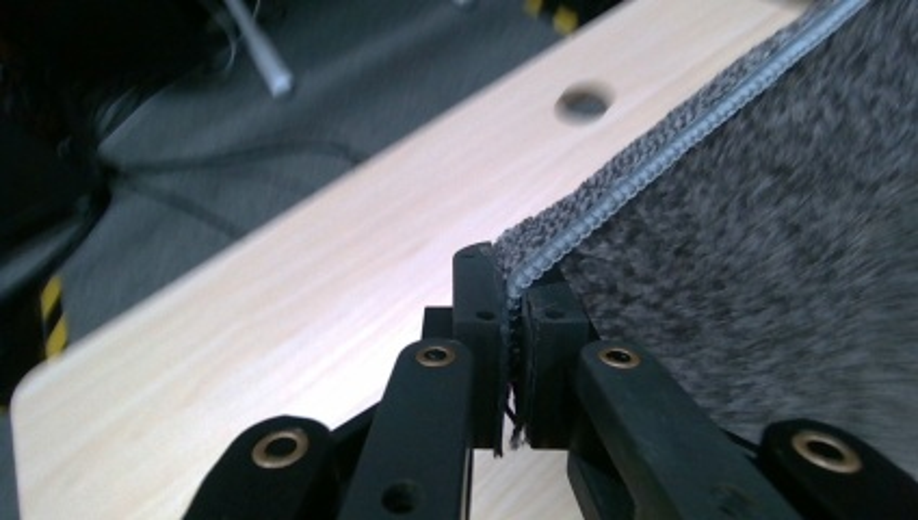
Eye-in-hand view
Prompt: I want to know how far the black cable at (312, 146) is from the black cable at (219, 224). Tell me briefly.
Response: Just about 35.7 cm.

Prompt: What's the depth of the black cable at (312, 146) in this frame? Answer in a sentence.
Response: It's roughly 144.4 cm from the lens.

